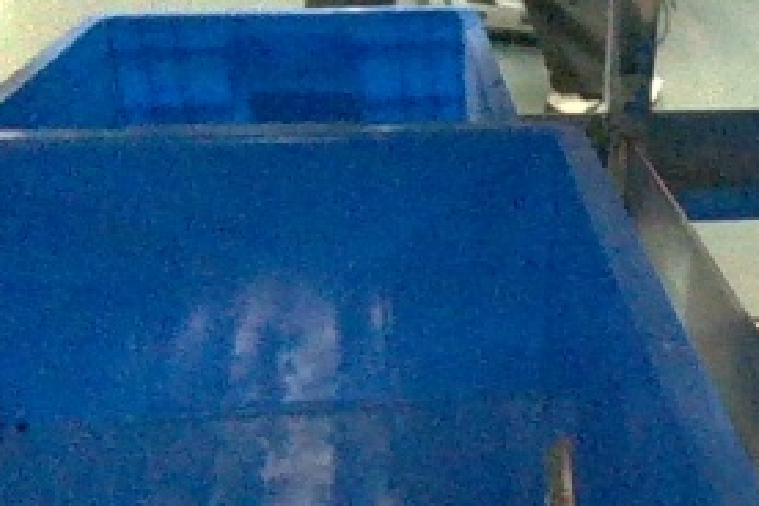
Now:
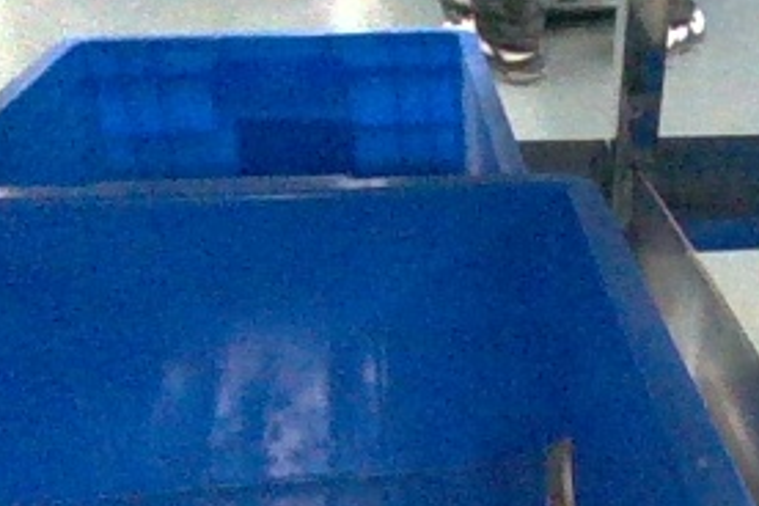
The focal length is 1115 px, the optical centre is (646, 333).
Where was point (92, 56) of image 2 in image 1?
[115, 32]
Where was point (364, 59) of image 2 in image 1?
[371, 36]
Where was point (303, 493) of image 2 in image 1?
[315, 419]
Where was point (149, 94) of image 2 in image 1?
[168, 69]
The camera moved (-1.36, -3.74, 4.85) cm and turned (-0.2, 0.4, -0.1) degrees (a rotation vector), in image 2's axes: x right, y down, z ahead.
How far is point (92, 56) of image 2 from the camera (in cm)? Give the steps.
In image 1: (115, 32)
Lens distortion: small
Without the rotation = (115, 32) rotated by (0.2, -0.4, 0.1) degrees = (105, 26)
Shift in y = 26 - 56 = -30 px
Pixels from centre = 26 - 333 = -307 px
Depth = (focal length · move down - pixels from centre · move ahead) / shift = (1115 · (-3.74) - (-307) · 4.85) / (-30) = (-4170.1 - (-1488.95)) / (-30) = -2681.15 / (-30) = 89.4 cm
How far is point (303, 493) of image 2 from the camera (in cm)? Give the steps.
In image 1: (315, 419)
Lens distortion: small
Without the rotation = (315, 419) rotated by (0.2, -0.4, 0.1) degrees = (306, 415)
Shift in y = 415 - 493 = -78 px
Pixels from centre = 415 - 333 = 82 px
Depth = (focal length · move down - pixels from centre · move ahead) / shift = (1115 · (-3.74) - 82 · 4.85) / (-78) = (-4170.1 - 397.7) / (-78) = -4567.8 / (-78) = 58.6 cm
